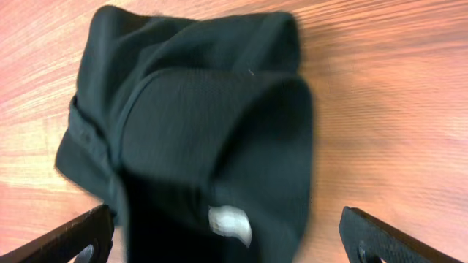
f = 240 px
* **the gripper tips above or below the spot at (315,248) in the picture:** above
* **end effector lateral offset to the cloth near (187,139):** left by 2.6 cm
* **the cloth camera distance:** 13.7 cm
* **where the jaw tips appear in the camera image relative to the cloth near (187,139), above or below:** below
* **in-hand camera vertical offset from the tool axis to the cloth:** up by 1.0 cm
